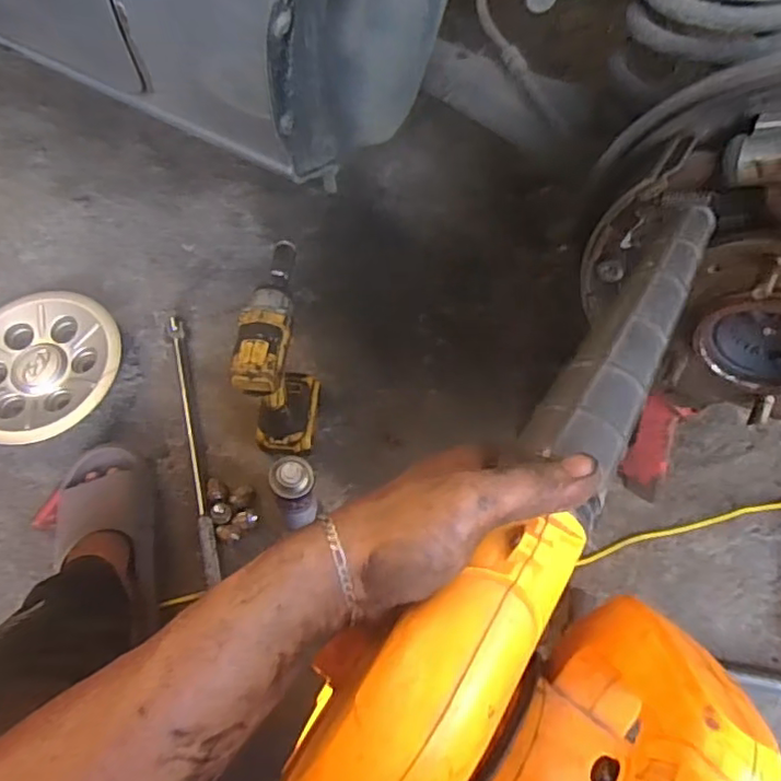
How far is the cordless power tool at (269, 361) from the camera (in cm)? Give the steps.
Edges: (273, 249), (310, 451)
True size across the line of sight ≈ 25.6 cm
Apparent size = √((310 − 273)² + (451 − 249)²) = 205 px
Focal length ≈ 640 px
Depth = focal length × true size ÷ apparent size = 640 × 25.6 ÷ 205 = 79.9 cm
